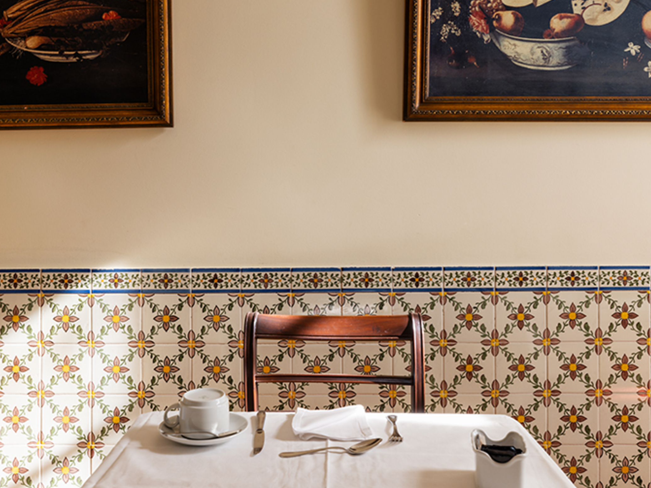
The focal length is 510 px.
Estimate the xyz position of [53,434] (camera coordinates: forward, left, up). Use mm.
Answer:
(1803, 963, -677)

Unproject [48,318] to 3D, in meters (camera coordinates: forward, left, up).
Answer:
(1.79, 0.97, -0.26)

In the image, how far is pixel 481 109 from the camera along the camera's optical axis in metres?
1.72

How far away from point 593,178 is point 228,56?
4.41 feet

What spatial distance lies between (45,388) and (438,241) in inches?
58.4

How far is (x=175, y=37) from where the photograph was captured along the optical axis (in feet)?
5.81

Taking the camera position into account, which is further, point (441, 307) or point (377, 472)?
point (441, 307)

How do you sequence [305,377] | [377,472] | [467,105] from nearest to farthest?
[377,472], [305,377], [467,105]

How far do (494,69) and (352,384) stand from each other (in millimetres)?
1188

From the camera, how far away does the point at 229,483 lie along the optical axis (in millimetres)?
755

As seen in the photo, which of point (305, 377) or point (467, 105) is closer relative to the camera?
point (305, 377)

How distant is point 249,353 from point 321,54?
108 cm

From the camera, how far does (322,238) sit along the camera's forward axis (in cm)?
178

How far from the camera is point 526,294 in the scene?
175cm

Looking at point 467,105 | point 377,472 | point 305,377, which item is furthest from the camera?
point 467,105

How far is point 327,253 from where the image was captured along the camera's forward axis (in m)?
1.78

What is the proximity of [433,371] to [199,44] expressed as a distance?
140 cm

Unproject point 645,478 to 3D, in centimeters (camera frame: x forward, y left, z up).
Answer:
(175, -112, -82)

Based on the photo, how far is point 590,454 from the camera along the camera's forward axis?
1762 millimetres

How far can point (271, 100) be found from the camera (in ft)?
5.81

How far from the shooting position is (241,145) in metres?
1.78

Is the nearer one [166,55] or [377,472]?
[377,472]

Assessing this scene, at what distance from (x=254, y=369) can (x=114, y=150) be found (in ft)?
3.36
